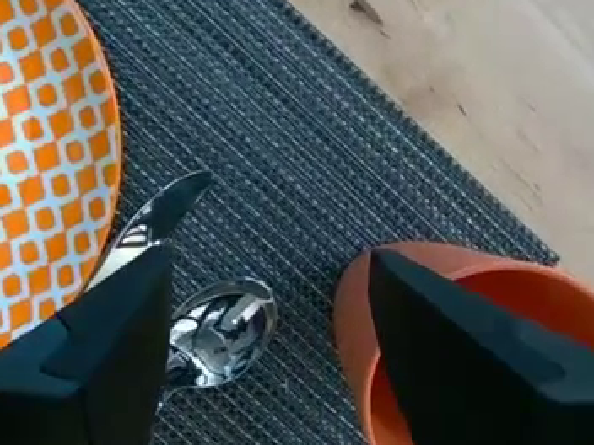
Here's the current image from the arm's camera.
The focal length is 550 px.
Q1. How far am I from the spoon, measured at the fingertips, in centimeters?
A1. It measures 15.5cm.

Q2. In your own frame, how far and which ways do you need to move to touch the cup, in centimeters?
A2. Approximately 9.2cm right, 3.9cm down and 4.4cm forward.

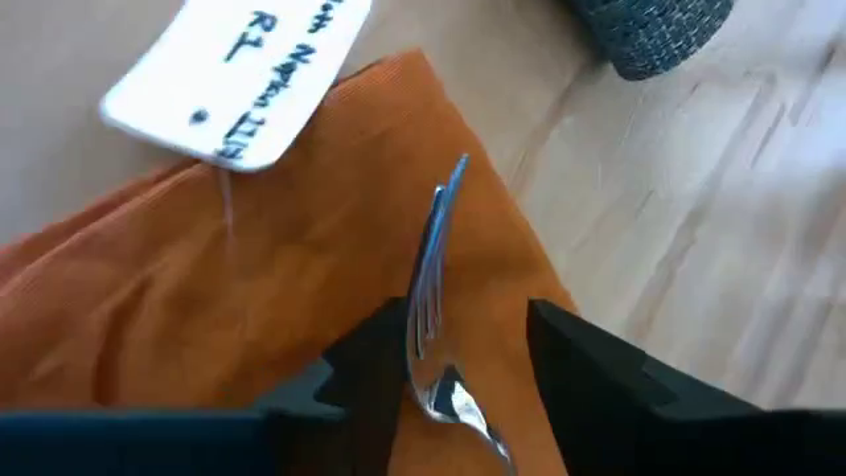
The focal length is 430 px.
Q3. How far am I from the orange-handled fork, measured at the fingertips, in centimeters?
A3. It measures 1.3cm.

Q4. In your own frame, how far and which ways do you need to move to touch the white tag, in centimeters?
A4. Approximately 5.0cm left, 5.7cm up and 0.0cm forward.

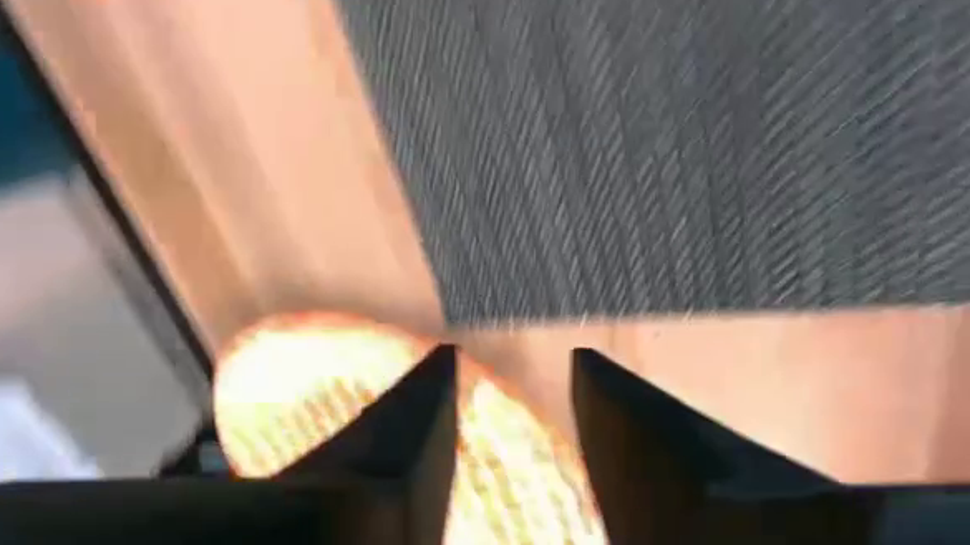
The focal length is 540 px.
Q5. How far am I from the patterned plate at (x=294, y=385), measured at the fingertips, in centimeters?
A5. It measures 19.2cm.

